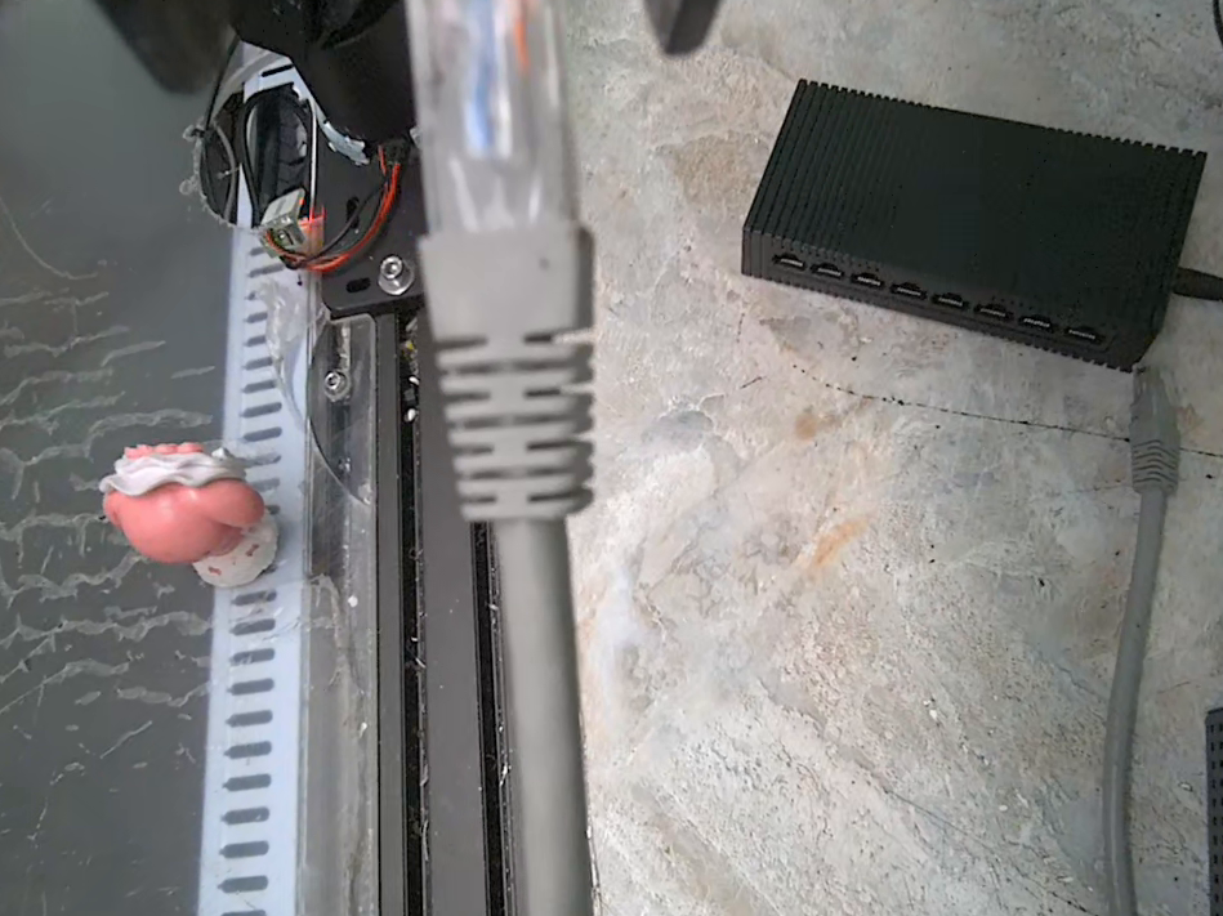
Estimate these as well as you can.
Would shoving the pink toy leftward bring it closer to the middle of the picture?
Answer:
no
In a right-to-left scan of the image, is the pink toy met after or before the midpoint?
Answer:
after
